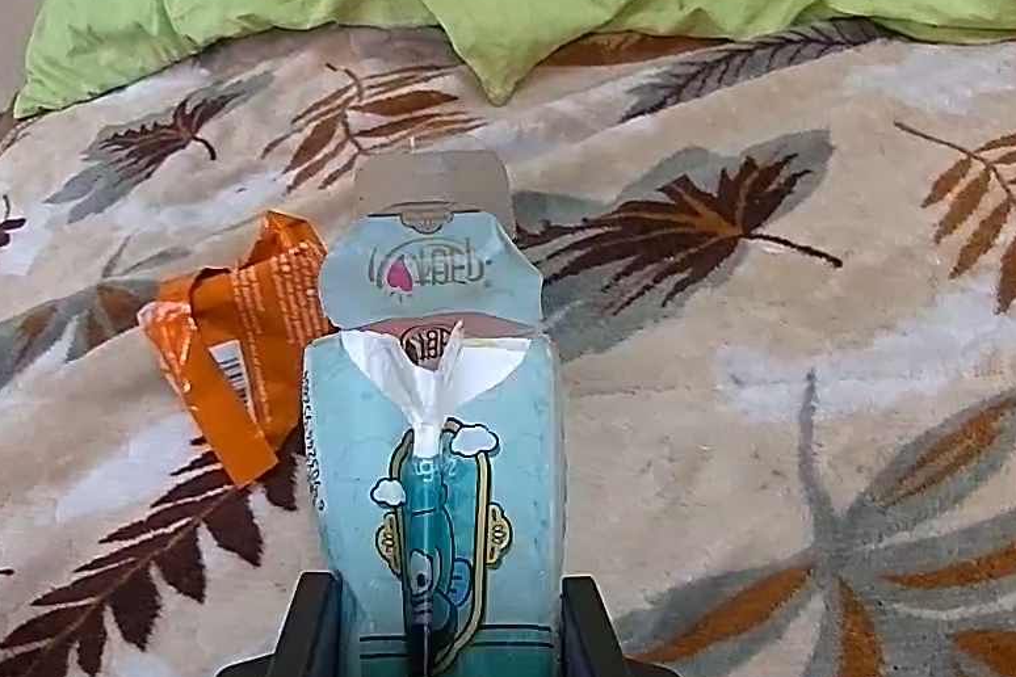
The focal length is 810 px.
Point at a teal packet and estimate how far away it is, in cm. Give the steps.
Position in the image: (443, 546)
Edge pixels: (310, 474), (563, 459)
Apparent size = sqrt((563 - 310)**2 + (474 - 459)**2) = 253 px
True size ~ 3.8 cm
Depth = focal length * true size / apparent size = 810 * 3.8 / 253 = 12.2 cm
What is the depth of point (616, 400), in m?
0.239
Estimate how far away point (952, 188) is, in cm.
26.9
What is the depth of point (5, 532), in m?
0.263
